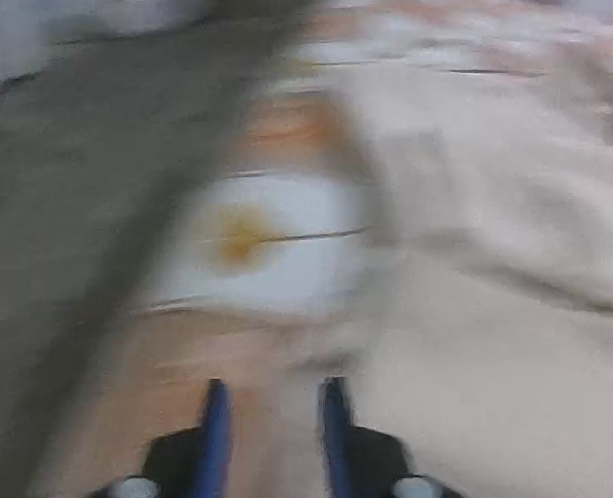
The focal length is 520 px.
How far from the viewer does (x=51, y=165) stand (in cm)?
101.1

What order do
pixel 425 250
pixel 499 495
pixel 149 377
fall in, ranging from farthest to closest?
1. pixel 425 250
2. pixel 149 377
3. pixel 499 495

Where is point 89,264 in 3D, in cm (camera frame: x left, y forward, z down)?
(37.7, 84.4, 2.6)

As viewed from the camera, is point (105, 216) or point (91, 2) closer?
point (105, 216)

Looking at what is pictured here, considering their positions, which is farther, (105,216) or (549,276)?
(105,216)

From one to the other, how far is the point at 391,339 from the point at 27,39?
1574mm

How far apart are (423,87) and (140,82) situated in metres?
1.134

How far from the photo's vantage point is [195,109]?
1.206 meters

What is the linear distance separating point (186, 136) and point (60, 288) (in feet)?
1.578

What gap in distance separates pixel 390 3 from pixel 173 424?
486 millimetres

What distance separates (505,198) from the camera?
0.262m

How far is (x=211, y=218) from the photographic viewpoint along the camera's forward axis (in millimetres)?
264

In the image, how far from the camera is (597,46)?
573 mm

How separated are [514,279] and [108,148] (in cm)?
102.9

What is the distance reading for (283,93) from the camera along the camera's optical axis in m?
0.356

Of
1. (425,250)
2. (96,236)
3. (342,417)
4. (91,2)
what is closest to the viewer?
(342,417)

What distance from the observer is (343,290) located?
22.6cm

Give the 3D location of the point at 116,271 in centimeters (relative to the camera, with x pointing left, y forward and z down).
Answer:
(32.4, 84.1, 3.7)

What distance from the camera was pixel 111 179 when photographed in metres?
0.999

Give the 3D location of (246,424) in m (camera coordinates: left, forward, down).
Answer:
(0.022, 0.181, 0.064)

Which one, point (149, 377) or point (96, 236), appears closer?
point (149, 377)

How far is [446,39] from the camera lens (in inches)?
18.19

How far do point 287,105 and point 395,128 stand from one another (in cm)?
8.5
